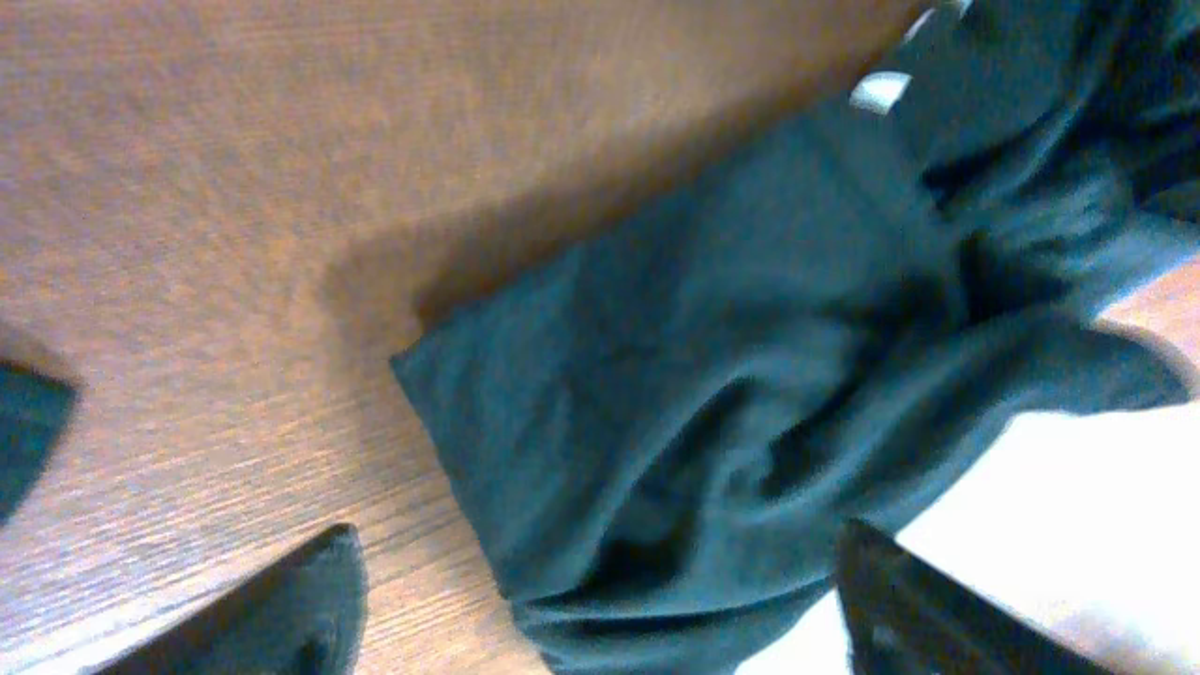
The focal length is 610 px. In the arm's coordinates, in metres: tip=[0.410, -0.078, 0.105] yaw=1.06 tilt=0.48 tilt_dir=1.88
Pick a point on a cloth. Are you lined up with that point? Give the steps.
Cloth: pixel (735, 383)
Where the gripper would land: (504, 431)
Error right in the image: about 0.064 m
Error up in the image: about 0.012 m
Image right, in the arm's axes = (cos(yaw), sin(yaw)) = (cos(1.06), sin(1.06)) = (0.489, 0.872)
Image up, in the arm's axes = (-sin(yaw), cos(yaw)) = (-0.872, 0.489)
Move = error right * image right + error up * image up = 0.064 * (0.489, 0.872) + 0.012 * (-0.872, 0.489) = (0.021, 0.062) m
Goal = tip + move = (0.410, -0.078) + (0.021, 0.062) = (0.431, -0.016) m
Distance to move = sqrt(0.021^2 + 0.062^2) = 0.065 m
Lined up (within 0.02 m)? 0.065 >= 0.02, so no
